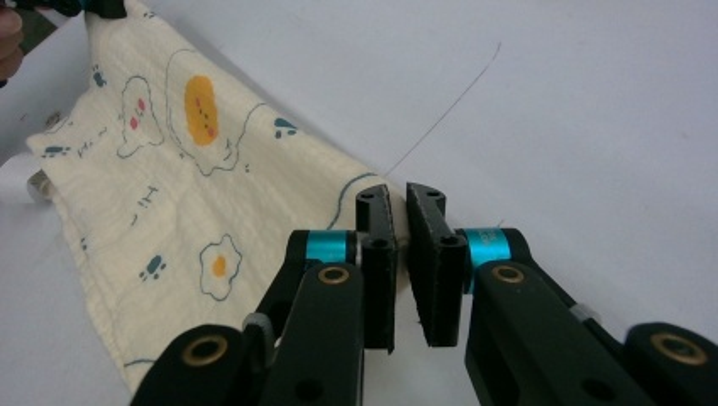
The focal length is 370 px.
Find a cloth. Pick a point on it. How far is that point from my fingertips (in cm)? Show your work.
Where the fingertips would meet: at (387, 224), depth: about 11.2 cm
Cloth: at (190, 176), depth: about 21.7 cm
Ahead = object depth - fingertip depth = 21.7 - 11.2 = 10.5 cm
Right of the fingertips: about -10.8 cm
Down from the fingertips: about -2.2 cm
Straight-line distance = sqrt(ahead^2 + right^2 + down^2) = sqrt(10.5^2 + (-10.8)^2 + (-2.2)^2) = 15.2 cm
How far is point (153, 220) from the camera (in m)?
0.212
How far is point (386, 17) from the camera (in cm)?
22.8
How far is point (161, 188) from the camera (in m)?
0.223
